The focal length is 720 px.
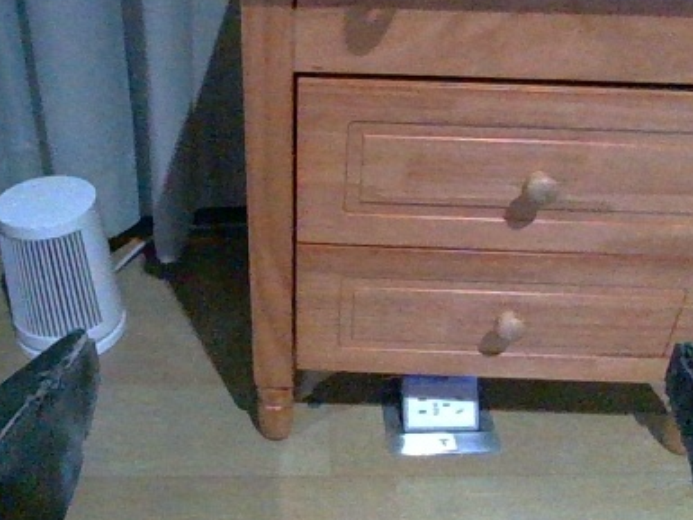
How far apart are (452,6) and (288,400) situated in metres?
0.403

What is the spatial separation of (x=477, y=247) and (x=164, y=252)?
50.6 centimetres

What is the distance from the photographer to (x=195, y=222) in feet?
3.413

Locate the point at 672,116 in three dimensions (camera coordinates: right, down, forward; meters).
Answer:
(0.242, -0.108, 0.535)

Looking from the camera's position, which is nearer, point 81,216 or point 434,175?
point 434,175

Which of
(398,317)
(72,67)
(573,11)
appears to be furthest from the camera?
(72,67)

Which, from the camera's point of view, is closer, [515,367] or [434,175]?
[434,175]

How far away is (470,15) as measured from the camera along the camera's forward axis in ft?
1.603

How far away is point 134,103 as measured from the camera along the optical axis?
885 millimetres

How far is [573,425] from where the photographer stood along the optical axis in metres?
0.785

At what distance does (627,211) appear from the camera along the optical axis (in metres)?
0.581

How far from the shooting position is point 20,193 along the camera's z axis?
2.545 feet

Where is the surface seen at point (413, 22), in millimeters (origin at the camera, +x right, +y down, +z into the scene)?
(46, -166, 492)

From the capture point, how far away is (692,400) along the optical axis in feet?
0.316

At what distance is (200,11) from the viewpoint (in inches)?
32.92

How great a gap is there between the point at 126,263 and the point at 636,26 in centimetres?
70.6

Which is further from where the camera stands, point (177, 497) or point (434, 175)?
point (177, 497)

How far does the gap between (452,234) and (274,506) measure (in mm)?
309

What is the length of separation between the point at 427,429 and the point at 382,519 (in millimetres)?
106

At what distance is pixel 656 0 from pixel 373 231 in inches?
10.45

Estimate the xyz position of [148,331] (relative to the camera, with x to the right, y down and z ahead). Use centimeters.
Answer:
(-24.0, 8.6, 86.8)

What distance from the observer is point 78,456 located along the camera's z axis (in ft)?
0.303

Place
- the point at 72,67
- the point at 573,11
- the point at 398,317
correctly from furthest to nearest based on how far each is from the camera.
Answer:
the point at 72,67, the point at 398,317, the point at 573,11
